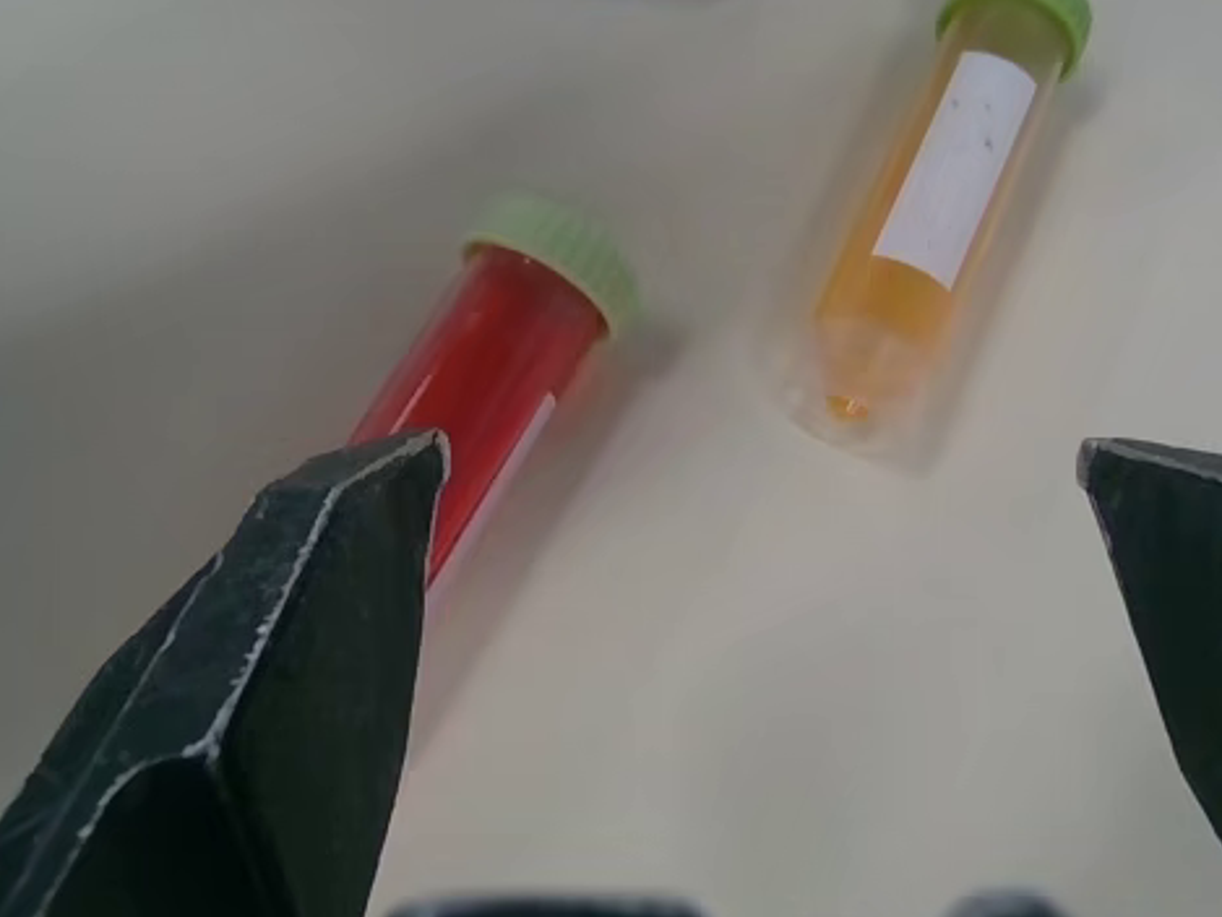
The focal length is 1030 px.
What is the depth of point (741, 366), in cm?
22.7
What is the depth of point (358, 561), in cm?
7.7
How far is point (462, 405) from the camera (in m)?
0.19
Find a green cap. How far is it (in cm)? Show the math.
Pixel: (530, 225)
Edge pixels: (485, 208), (637, 299)
Size in pixels = √((637 − 485)² + (299 − 208)²) = 177 px
Actual size ≈ 3.5 cm
Depth = focal length × actual size ÷ size in pixels = 1030 × 3.5 ÷ 177 = 20.4 cm
